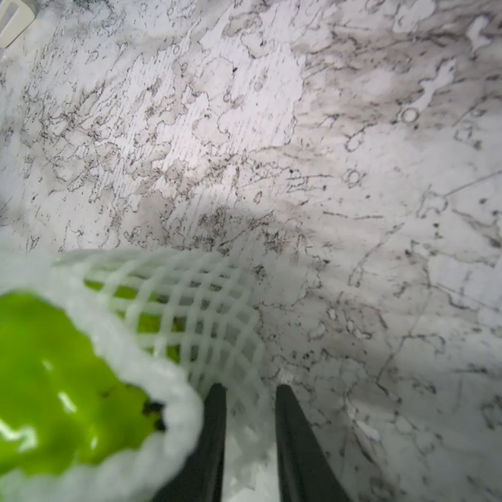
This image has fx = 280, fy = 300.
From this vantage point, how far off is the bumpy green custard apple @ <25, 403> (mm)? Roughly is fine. 66 millimetres
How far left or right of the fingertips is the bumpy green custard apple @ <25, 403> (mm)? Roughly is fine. left by 54 millimetres
